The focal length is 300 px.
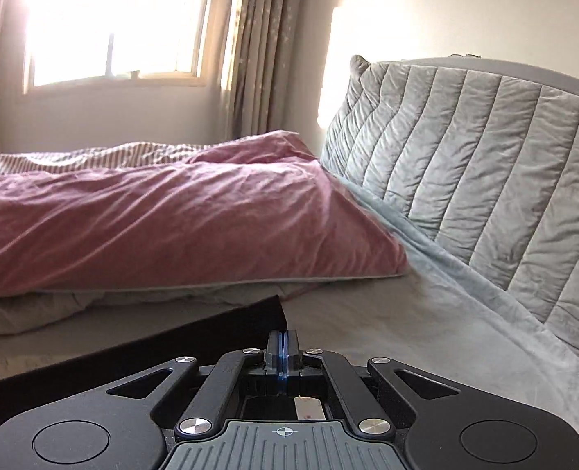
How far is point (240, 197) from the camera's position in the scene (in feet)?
1.83

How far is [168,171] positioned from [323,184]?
1.099 feet

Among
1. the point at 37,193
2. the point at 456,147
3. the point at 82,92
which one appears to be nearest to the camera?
the point at 37,193

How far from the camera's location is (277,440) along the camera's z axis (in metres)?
0.05

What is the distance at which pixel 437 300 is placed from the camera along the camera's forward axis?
612 millimetres

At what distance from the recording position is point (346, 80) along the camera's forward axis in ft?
4.36

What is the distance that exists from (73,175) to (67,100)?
1699 mm

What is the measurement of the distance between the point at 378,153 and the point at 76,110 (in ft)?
6.37

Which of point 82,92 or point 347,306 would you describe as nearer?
point 347,306

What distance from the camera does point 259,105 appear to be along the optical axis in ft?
6.46

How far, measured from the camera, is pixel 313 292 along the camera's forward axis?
1.959ft

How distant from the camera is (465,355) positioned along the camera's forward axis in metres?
0.47

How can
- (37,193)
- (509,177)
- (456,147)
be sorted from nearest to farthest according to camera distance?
(37,193) < (509,177) < (456,147)

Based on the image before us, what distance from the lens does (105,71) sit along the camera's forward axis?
5.358 feet

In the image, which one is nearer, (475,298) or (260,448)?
(260,448)

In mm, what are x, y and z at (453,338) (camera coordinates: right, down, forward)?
(323, 195, 509)

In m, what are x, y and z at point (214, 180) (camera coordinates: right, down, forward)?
(-0.147, -0.109, 0.587)

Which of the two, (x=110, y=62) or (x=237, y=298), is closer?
(x=237, y=298)

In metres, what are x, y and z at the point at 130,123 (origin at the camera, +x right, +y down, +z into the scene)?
(-1.082, -0.791, 1.799)

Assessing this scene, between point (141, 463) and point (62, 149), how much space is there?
2.32 metres

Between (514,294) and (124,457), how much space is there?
765 mm

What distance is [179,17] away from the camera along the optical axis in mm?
1667

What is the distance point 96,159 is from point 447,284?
105.0 centimetres
